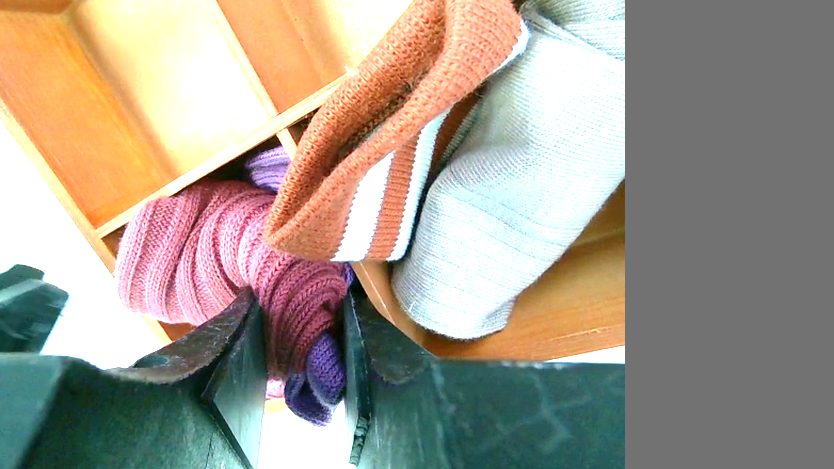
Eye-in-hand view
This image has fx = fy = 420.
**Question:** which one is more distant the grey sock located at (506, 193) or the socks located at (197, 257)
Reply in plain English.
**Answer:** From the camera's viewpoint, the farther of the grey sock located at (506, 193) and the socks located at (197, 257) is the socks.

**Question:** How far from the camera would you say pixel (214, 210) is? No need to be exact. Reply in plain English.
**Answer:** The range from the camera to pixel (214, 210) is 125 millimeters.

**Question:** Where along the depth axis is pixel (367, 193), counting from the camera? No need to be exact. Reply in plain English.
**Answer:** The scene depth at pixel (367, 193) is 91 millimeters.

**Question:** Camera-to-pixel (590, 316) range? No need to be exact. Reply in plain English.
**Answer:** Looking through the camera, pixel (590, 316) is about 116 millimeters away.

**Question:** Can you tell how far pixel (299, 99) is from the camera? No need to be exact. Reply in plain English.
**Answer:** Looking through the camera, pixel (299, 99) is about 122 millimeters away.

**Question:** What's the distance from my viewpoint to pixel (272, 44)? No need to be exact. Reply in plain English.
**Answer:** Relative to the camera, pixel (272, 44) sits at a depth of 121 millimeters.

